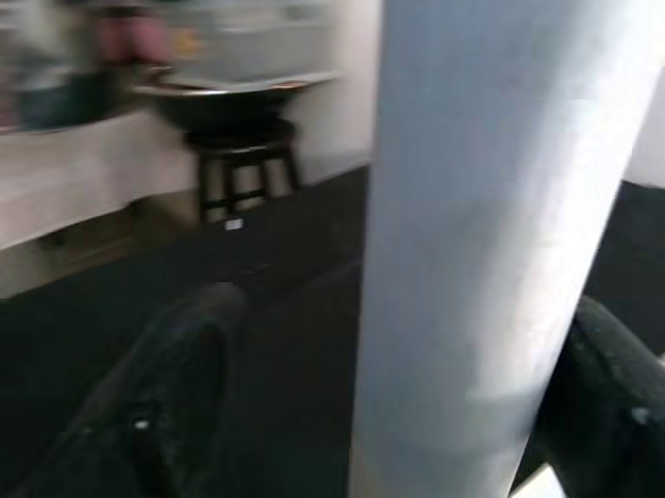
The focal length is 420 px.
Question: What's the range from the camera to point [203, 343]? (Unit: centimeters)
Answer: 7.2 cm

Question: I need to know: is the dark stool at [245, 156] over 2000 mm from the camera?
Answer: no

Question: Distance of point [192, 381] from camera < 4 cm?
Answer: no

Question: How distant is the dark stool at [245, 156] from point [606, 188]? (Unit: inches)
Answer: 33.8 in

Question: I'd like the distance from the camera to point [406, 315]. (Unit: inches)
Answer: 2.5 in

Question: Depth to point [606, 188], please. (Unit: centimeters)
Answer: 5.6 cm

